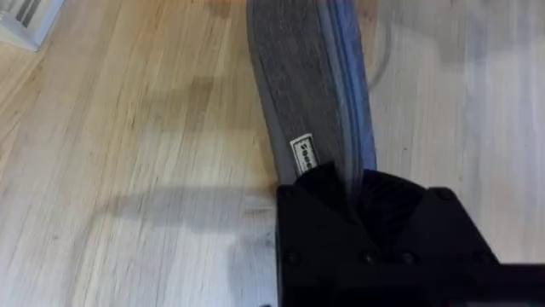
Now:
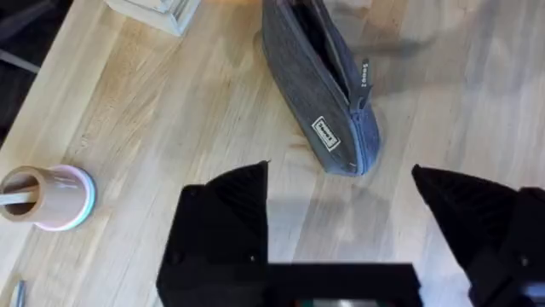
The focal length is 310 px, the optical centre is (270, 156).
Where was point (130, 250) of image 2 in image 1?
out of view
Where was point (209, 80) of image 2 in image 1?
[97, 121]
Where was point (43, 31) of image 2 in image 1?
out of view
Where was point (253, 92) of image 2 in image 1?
[175, 134]
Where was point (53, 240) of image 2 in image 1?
out of view
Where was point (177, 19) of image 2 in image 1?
[26, 24]
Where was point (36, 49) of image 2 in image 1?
out of view
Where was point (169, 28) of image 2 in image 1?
[14, 38]
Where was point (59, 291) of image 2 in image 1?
out of view
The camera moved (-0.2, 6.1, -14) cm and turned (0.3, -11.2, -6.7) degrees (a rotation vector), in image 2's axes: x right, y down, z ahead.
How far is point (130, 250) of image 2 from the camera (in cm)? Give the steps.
In image 1: out of view, so can't triangulate
Depth by eye ≈ 37.3 cm
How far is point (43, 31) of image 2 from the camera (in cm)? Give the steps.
In image 1: out of view, so can't triangulate
Depth by eye ≈ 127.5 cm
